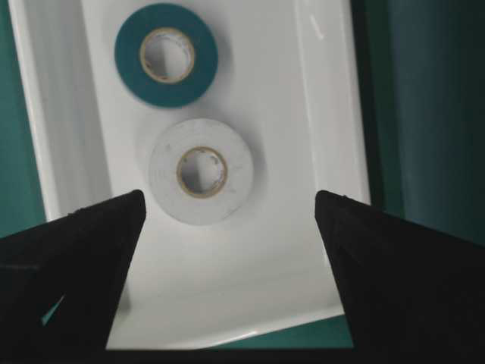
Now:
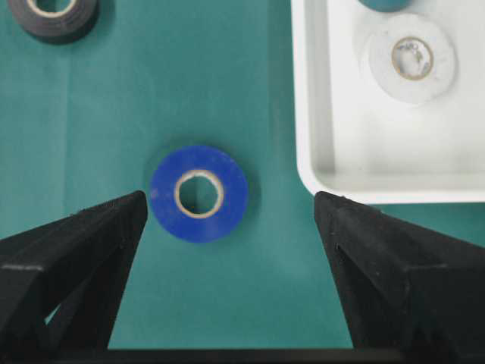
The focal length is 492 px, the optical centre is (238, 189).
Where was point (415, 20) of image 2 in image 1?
[202, 125]
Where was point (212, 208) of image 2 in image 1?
out of view
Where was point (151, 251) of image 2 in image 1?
out of view
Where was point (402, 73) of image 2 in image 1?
[192, 191]
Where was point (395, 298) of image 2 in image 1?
on the gripper
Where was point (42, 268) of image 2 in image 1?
on the gripper
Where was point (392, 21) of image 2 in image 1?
[174, 131]
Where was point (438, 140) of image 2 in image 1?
[245, 249]
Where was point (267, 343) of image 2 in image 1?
out of view
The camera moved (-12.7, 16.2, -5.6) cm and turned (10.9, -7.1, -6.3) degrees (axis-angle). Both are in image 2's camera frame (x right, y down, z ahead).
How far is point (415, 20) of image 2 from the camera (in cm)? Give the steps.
Match in image 1: (202, 125)
Lens distortion: small
With the camera's turn undone = (202, 125) rotated by (-10.9, 7.1, 6.3) degrees = (265, 219)
Shift in y = 219 − 20 = 199 px
Pixels from centre = 219 − 189 = 30 px
Depth = (focal length × move down − pixels from centre × move ahead) / shift = (492 × 16.2 − 30 × (-5.6)) / 199 = (7970.4 − (-168)) / 199 = 8138.4 / 199 = 40.9 cm
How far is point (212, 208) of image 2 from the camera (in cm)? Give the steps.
Match in image 1: out of view, so can't triangulate
Depth ≈ 38.4 cm
